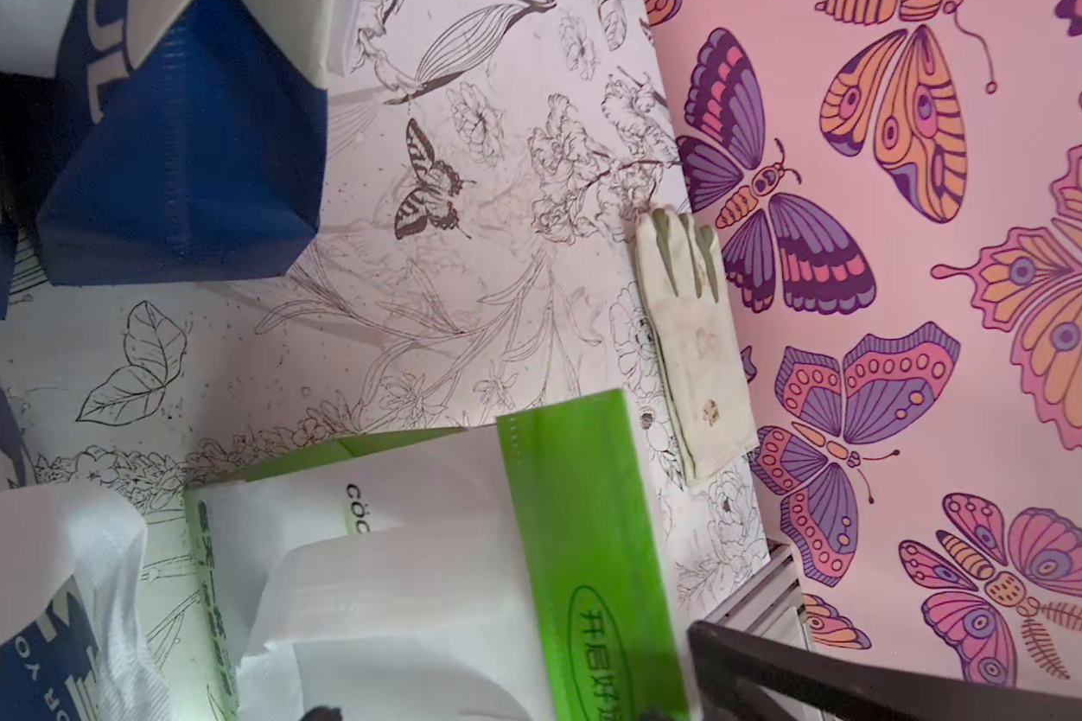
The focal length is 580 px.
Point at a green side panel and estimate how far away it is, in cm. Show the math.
Pixel: (584, 586)
Edges: (550, 682), (677, 656)
Span in the image = √((677 - 550)² + (682 - 656)²) = 130 px
Actual span ≈ 3.1 cm
Depth = focal length × actual span / span in the image = 580 × 3.1 / 130 = 13.8 cm
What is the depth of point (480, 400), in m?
0.436
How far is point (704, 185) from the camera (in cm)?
68.8
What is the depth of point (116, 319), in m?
0.297
